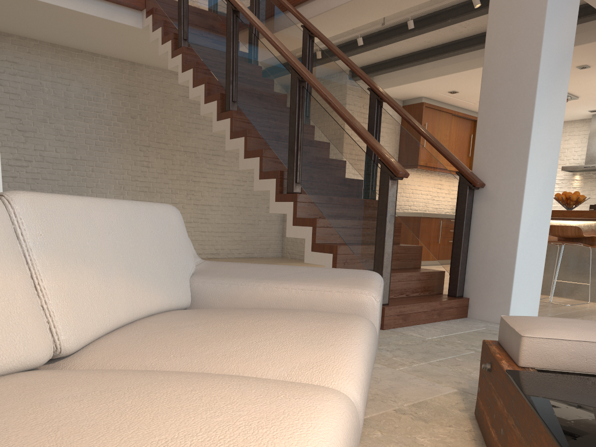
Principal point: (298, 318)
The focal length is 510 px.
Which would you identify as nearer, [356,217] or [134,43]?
[356,217]

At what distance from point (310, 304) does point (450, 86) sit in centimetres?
728

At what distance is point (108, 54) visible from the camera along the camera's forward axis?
7061mm

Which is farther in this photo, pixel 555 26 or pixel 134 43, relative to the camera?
pixel 134 43

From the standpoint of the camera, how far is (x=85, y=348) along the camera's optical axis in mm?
1238

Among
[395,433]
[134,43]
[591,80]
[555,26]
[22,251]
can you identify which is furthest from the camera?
[591,80]

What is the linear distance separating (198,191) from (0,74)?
3.04 meters

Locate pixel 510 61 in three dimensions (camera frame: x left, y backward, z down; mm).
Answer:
(-1519, -3622, -1828)

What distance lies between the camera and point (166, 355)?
1151 millimetres

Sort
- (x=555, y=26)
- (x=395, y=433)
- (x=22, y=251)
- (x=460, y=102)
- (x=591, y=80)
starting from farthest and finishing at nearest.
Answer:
1. (x=460, y=102)
2. (x=591, y=80)
3. (x=555, y=26)
4. (x=395, y=433)
5. (x=22, y=251)

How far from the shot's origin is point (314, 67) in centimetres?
513

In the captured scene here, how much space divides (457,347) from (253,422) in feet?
8.40

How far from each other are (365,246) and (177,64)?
3.36m

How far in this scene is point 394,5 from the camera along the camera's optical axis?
5089 mm

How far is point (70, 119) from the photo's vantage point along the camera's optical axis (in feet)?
22.9

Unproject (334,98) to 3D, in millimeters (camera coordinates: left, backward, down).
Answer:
(-267, -3728, -1612)

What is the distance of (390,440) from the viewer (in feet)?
5.60

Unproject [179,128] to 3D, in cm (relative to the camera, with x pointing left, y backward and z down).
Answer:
(186, -797, -297)

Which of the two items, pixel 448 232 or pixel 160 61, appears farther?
pixel 160 61

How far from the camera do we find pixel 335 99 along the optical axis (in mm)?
3720

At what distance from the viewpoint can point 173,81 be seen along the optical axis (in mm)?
7789

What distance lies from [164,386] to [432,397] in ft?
5.07

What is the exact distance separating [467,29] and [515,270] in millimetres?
3927
